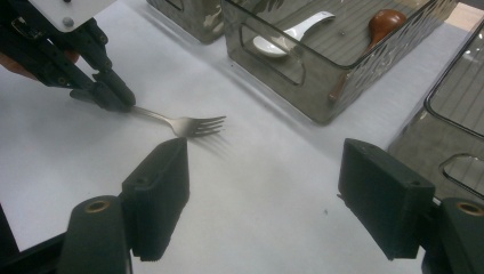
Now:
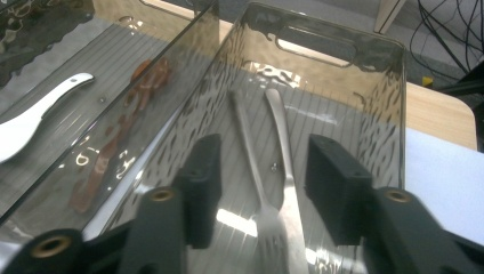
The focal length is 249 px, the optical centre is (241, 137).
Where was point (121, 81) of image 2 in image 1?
[356, 23]
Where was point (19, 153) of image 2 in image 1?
[283, 56]
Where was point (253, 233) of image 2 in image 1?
out of view
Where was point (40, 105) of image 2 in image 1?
[303, 25]
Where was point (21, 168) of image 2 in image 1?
[285, 65]
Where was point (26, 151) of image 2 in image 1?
[287, 55]
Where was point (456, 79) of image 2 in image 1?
out of view
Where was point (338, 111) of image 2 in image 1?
out of view
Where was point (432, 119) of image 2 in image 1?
out of view
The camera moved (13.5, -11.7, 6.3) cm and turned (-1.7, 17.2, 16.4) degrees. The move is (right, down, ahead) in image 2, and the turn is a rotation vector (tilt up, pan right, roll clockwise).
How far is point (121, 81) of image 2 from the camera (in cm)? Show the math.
In image 1: (356, 23)
Lens distortion: small
Corrected for the turn = (356, 23) rotated by (1.7, -17.2, -16.4) degrees = (241, 6)
Disparity in x = 241 − 121 = 120 px
Pixels from centre = 241 − 241 = 0 px
Depth = (focal length × move right − pixels from centre × move ahead) / disparity = (249 × 13.5 − 0 × 6.3) / 120 = (3361.5 − 0) / 120 = 3361.5 / 120 = 28.0 cm
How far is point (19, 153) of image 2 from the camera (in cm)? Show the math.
In image 1: (283, 56)
Lens distortion: small
Corrected for the turn = (283, 56) rotated by (1.7, -17.2, -16.4) degrees = (182, 49)
Disparity in x = 182 − 19 = 163 px
Pixels from centre = 182 − 241 = -59 px
Depth = (focal length × move right − pixels from centre × move ahead) / disparity = (249 × 13.5 − (-59) × 6.3) / 163 = (3361.5 − (-371.7)) / 163 = 3733.2 / 163 = 22.9 cm
